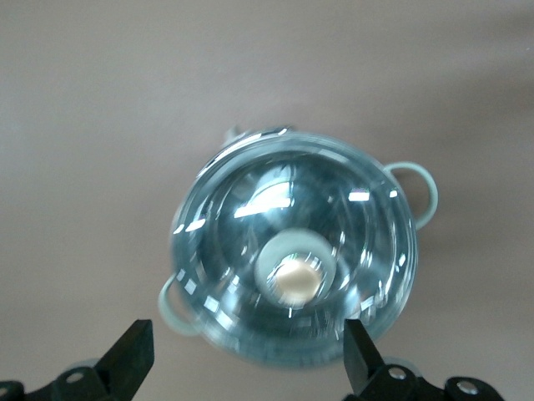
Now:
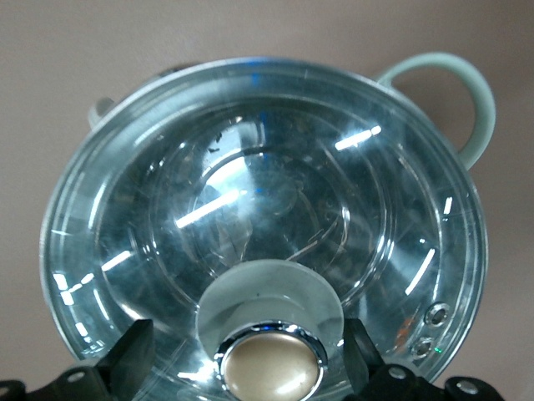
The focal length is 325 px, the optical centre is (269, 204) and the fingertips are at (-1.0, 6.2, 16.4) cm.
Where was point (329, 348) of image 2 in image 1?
[327, 288]
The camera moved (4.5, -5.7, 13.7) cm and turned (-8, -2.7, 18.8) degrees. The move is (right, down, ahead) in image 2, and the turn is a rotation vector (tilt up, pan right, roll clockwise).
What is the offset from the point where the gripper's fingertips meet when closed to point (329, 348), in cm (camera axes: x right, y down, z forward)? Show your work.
In image 1: (327, 288)
Lens distortion: small
Without the rotation = (327, 288) rotated by (8, 2.7, -18.8) degrees = (358, 217)
Parallax in y = 217 - 348 = -131 px
Pixels from centre = 217 - 204 = 13 px
Depth = (focal length * move down - pixels from centre * move ahead) / parallax = (325 * (-5.7) - 13 * 13.7) / (-131) = (-1852.5 - 178.1) / (-131) = -2030.6 / (-131) = 15.5 cm
Right of the camera = (x - centre x) * depth / focal length = (329 - 269) * 15.5 / 325 = 2.9 cm
Down from the camera = (y - centre y) * depth / focal length = (348 - 204) * 15.5 / 325 = 6.9 cm
From the fingertips = (right, down, depth) - fingertips = (2.9, 6.9, 15.5) - (-1.0, 6.2, 16.4) = (3.9, 0.7, -0.9) cm
Between the fingers? maybe
